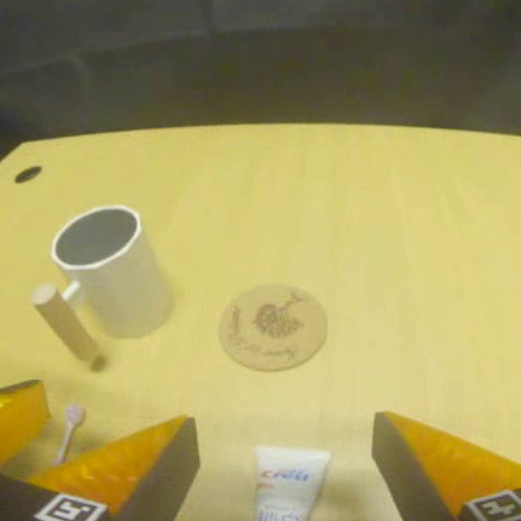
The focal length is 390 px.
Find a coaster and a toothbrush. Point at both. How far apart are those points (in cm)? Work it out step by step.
Coaster: pixel (273, 317), depth ≈ 32.2 cm
Toothbrush: pixel (75, 411), depth ≈ 24.1 cm
Difference in the image plane ≈ 17.0 cm
Depth difference = 32.2 − 24.1 = 8.1 cm
Straight-line distance = √(difference in the image plane² + depth difference²) = √(17.0² + 8.1²) = 18.8 cm
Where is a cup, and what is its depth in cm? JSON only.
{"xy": [108, 236], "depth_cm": 30.6}
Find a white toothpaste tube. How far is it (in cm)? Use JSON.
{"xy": [290, 468], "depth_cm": 21.2}
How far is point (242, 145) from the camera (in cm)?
59.1
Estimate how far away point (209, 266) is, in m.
0.38
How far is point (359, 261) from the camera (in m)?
0.38
